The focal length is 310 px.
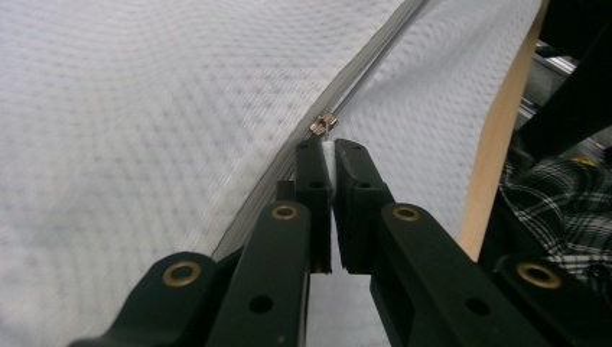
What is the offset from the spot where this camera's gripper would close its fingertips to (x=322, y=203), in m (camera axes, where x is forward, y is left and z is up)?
(-0.028, 0.005, -0.006)

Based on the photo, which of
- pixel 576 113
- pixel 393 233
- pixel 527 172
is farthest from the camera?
pixel 576 113

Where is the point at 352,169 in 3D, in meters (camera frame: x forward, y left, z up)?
(0.089, -0.013, 0.001)

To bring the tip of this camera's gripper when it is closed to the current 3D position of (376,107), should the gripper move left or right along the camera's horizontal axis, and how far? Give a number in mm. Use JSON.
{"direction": "right", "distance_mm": 26}

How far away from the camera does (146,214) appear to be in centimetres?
13.0

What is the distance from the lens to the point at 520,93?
261mm

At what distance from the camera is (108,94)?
0.495 ft

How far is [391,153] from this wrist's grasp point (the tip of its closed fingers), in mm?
64

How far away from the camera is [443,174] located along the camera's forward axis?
170 mm

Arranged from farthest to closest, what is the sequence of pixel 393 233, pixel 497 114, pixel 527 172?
1. pixel 527 172
2. pixel 497 114
3. pixel 393 233

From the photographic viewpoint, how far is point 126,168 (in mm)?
135

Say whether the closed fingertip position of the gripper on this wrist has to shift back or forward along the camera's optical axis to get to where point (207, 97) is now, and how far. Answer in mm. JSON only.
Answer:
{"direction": "forward", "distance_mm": 36}

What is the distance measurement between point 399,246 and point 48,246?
5.12 inches

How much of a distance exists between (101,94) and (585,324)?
0.609 feet

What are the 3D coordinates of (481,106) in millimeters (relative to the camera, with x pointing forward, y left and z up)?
(190, -107, 41)

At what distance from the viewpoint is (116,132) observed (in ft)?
0.466

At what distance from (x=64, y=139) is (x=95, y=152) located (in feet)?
0.049

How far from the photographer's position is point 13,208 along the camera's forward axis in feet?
0.370

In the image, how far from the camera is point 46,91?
0.144m

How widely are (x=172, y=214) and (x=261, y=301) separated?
0.300 ft

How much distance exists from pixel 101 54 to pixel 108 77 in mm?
16

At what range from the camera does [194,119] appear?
0.144 meters

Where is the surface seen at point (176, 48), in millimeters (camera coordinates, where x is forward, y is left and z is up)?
(163, 68, 66)

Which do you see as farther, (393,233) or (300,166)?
(300,166)

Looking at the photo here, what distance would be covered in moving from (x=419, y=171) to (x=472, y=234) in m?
0.059

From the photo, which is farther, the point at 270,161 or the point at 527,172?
the point at 527,172

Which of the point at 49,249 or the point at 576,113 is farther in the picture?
the point at 576,113
